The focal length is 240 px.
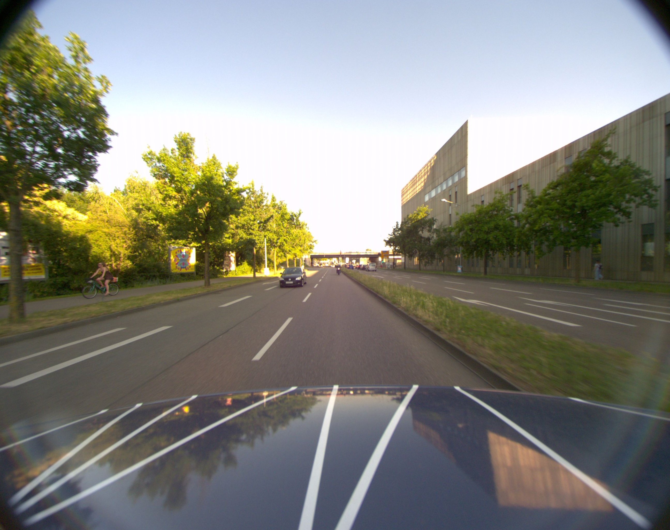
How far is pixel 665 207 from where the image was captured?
17.1 metres

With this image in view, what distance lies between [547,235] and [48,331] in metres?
26.7

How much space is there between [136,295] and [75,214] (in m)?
9.13

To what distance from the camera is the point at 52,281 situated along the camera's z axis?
13933 millimetres

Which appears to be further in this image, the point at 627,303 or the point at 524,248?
the point at 524,248

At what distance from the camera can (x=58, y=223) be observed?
14.9m

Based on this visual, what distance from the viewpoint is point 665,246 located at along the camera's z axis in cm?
1718

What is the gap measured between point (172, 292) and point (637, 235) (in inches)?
1356

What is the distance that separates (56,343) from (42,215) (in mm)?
14050

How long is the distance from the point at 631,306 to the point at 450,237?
2844 cm

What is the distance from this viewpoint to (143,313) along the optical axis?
8.90 meters

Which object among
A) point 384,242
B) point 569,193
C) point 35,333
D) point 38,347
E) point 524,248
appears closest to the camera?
point 38,347

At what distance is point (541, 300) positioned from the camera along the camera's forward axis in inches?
400

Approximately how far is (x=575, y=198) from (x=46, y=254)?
108 ft

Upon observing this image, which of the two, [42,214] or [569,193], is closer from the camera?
[42,214]

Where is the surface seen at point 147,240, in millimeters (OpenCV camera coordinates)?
(-15277, -2239, 19087)

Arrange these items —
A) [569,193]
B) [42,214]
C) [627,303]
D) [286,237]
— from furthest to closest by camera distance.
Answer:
[286,237] → [569,193] → [42,214] → [627,303]

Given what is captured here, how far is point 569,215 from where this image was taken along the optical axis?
16382mm

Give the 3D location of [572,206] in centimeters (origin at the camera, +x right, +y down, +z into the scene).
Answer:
(1631, -421, 1628)

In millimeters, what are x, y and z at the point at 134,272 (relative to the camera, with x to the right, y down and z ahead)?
(-16565, 363, 19336)

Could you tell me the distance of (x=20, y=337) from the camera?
5690mm

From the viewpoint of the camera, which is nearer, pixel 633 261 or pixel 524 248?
pixel 633 261

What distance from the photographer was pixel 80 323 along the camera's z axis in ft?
22.7
